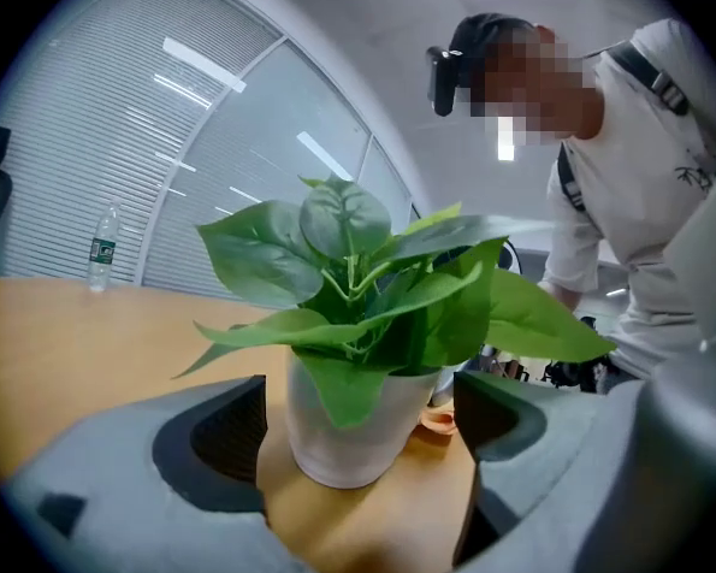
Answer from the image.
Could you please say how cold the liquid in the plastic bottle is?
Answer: Sorry, I can't tell from the photo.
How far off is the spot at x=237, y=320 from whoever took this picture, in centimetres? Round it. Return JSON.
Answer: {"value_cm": 43}
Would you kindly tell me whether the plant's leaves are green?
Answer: Yes, they are green.
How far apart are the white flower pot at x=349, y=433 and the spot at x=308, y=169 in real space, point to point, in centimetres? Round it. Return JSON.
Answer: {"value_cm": 132}
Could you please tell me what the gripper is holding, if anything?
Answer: Nothing; its jaws are open.
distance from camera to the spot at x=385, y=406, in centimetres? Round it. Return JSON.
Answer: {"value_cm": 8}
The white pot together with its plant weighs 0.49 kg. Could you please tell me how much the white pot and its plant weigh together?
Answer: The white pot and its plant weigh 0.49 kg together.
